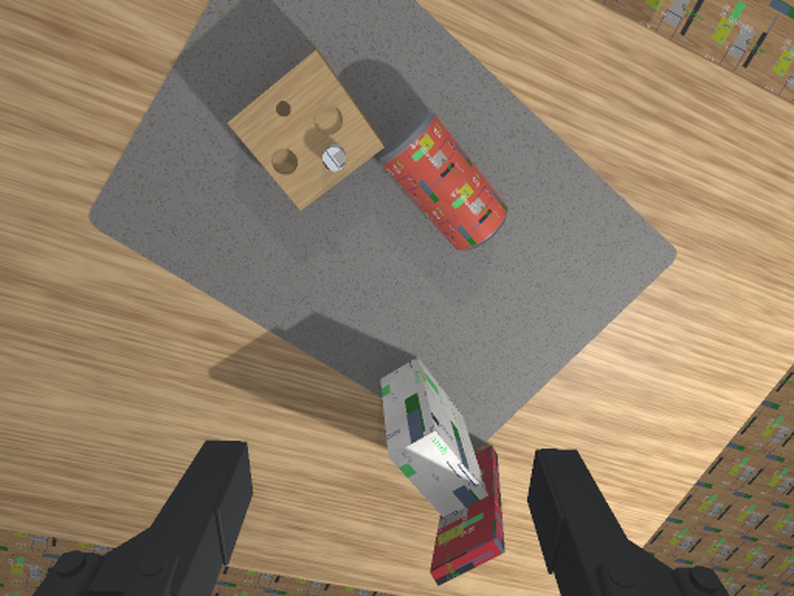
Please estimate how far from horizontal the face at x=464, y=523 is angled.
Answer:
63°.
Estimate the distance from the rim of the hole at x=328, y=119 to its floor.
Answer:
0.5 cm.
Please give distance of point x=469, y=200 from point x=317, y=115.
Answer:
15.2 cm.
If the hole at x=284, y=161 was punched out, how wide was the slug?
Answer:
2.3 cm.
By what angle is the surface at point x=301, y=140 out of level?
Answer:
0°.
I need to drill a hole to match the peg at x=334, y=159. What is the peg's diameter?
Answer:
2.0 cm.
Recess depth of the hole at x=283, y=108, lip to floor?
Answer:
0.9 cm.
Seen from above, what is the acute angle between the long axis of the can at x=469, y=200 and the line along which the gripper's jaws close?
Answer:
48°.
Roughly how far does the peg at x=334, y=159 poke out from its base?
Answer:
1.7 cm.
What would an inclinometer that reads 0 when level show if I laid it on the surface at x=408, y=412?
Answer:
90°.
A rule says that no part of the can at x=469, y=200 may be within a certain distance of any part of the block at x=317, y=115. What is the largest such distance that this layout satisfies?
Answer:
0.6 cm.
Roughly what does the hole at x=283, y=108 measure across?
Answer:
1.3 cm.
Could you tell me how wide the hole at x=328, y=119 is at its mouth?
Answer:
2.5 cm.
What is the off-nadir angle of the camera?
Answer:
26°.
